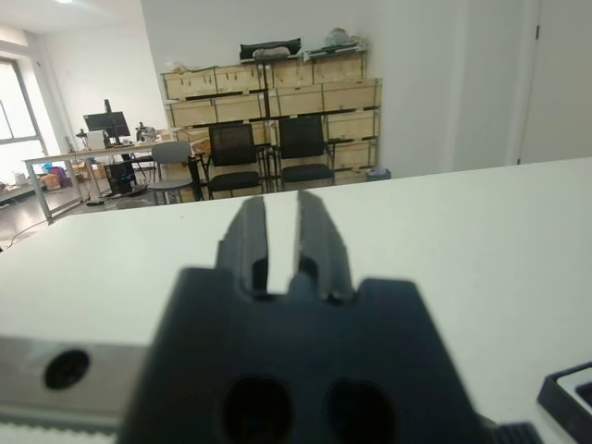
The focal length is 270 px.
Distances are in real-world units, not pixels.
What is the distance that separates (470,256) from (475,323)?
121mm

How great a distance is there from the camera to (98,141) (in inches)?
108.94

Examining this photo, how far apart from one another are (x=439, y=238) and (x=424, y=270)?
0.09 metres

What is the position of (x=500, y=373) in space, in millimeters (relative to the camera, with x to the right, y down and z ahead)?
(154, 105, 187)

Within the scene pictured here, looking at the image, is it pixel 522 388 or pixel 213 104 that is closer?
pixel 522 388

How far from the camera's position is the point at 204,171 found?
7.976ft

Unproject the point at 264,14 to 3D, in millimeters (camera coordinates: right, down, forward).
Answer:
(-159, -2111, 2742)

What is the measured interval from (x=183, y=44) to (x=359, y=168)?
2.20 meters

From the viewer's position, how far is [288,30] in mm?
2785

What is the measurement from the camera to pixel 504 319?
0.23m

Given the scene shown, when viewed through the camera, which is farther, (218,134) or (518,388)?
(218,134)

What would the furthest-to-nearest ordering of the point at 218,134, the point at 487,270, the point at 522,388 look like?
the point at 218,134 → the point at 487,270 → the point at 522,388

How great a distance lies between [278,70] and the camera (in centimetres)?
261.8

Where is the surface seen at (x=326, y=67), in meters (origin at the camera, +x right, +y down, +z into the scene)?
(0.459, -1.522, 2.654)

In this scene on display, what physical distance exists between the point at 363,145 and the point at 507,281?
8.725 ft

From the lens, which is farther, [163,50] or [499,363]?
[163,50]

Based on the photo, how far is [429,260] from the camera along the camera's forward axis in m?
0.33

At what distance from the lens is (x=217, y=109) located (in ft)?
8.69

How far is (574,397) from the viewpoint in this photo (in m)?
0.14

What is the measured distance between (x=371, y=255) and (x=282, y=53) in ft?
9.01

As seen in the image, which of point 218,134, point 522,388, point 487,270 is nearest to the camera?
point 522,388

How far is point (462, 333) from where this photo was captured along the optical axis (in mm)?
222

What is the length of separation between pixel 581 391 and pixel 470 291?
0.439 ft
